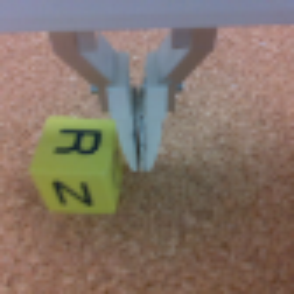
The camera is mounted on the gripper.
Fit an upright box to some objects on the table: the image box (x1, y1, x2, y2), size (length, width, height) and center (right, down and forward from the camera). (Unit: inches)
1. yellow letter cube: [32, 116, 122, 214]; [1.4, 1.3, 1.4]; [-1.2, 0.4, 7.2] in

